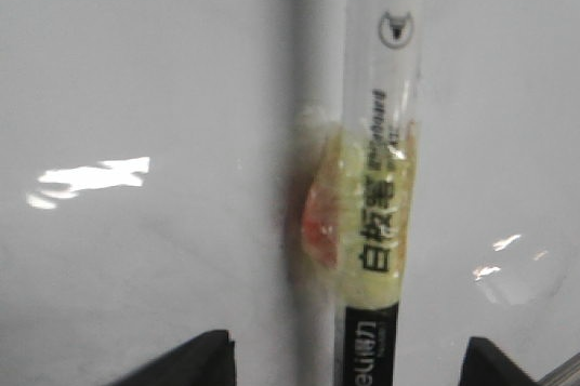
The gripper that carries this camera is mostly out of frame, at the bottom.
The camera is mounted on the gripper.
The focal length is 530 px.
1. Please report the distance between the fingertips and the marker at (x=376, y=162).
4.7 cm.
